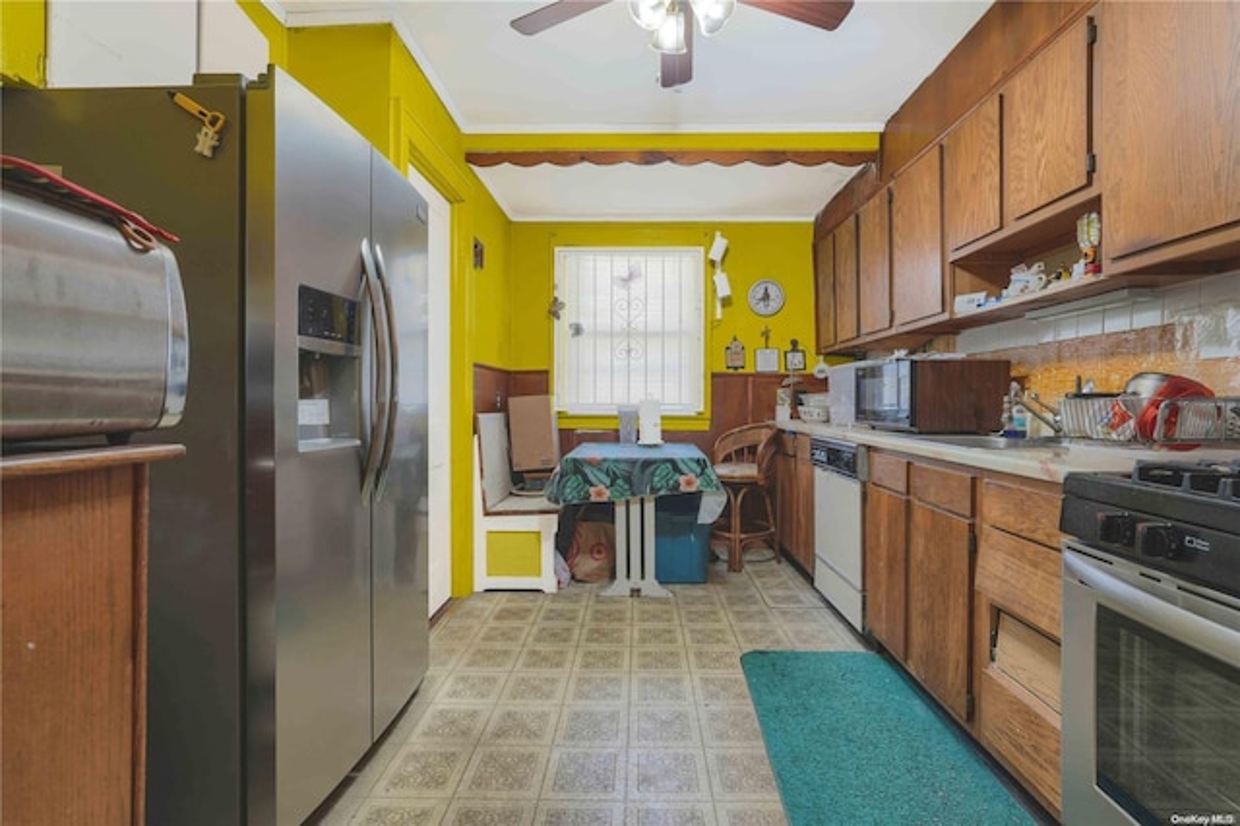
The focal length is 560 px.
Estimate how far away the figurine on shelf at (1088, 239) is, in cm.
185.4
